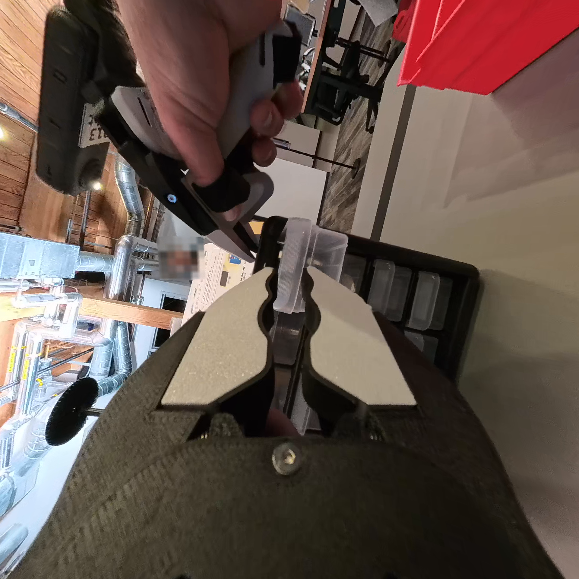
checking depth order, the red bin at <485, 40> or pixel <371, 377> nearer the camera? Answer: pixel <371, 377>
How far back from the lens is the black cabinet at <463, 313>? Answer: about 23.1 cm
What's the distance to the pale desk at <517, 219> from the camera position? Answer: about 21.4 cm
